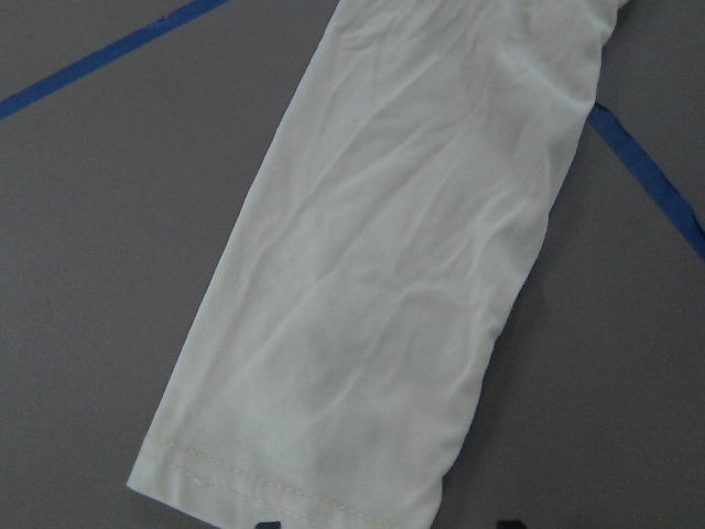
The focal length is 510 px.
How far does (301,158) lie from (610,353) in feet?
0.45

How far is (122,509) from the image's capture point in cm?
18.0

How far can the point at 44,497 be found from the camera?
0.603ft

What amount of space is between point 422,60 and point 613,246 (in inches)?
4.22

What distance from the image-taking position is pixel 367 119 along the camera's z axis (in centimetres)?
21.1

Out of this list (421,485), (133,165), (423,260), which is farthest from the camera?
(133,165)

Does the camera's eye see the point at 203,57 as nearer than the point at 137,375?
No

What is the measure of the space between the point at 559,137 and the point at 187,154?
0.493 feet

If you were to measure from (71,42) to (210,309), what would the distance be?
0.509 feet

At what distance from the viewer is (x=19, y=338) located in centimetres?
20.3

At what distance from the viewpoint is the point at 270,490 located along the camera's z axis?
17.5 cm

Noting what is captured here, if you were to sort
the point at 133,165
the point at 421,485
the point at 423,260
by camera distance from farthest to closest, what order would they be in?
the point at 133,165 > the point at 423,260 > the point at 421,485

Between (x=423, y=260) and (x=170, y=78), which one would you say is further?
(x=170, y=78)

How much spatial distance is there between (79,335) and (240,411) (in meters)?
0.07

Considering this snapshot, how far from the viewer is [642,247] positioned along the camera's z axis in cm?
18.7

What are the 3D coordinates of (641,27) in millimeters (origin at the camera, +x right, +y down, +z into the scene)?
(120, -100, 212)

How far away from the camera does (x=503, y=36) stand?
0.21m

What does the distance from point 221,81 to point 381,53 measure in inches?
2.82

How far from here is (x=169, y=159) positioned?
21.9 cm

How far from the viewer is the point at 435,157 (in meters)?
0.20

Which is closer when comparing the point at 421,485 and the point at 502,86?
the point at 421,485

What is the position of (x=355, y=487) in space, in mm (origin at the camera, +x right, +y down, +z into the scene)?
(1, 74, 172)

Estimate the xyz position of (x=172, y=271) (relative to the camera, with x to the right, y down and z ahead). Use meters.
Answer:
(-0.072, 0.002, 0.204)
